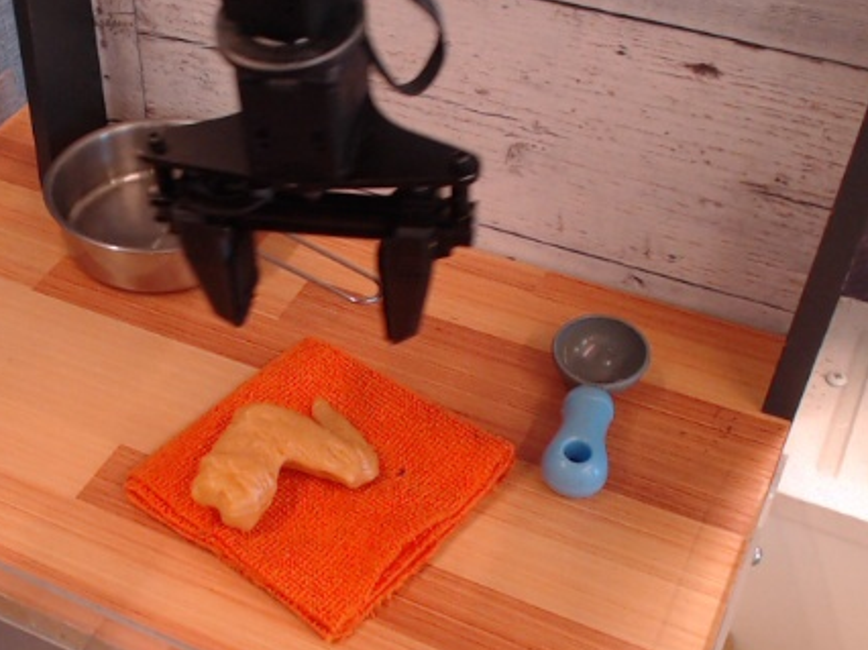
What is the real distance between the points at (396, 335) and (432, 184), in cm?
6.0
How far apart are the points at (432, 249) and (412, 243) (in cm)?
1.1
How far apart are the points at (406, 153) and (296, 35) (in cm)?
5.6
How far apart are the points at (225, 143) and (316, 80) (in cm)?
4.9
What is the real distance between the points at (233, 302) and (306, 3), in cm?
11.7
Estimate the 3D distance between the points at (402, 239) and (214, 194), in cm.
6.3
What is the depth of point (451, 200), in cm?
36.4
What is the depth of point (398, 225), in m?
0.363
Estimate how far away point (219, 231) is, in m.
0.381
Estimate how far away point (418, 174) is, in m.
0.354
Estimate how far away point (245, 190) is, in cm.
38.5
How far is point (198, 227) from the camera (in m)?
0.379
